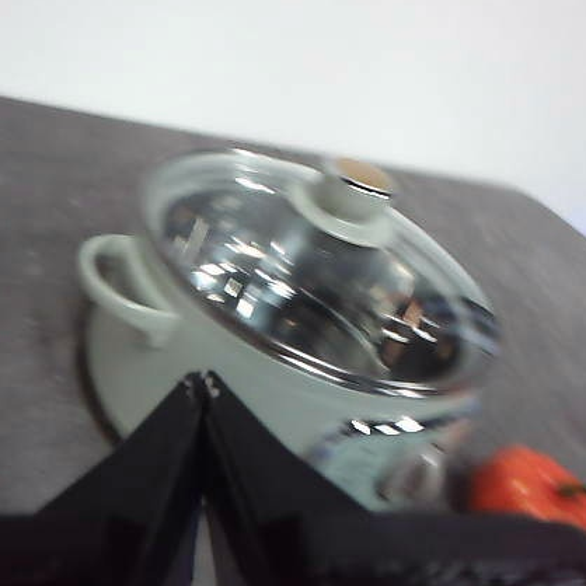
(1) Is the lid less than 50 cm from the gripper's fingertips?
A. No
B. Yes
Solution: B
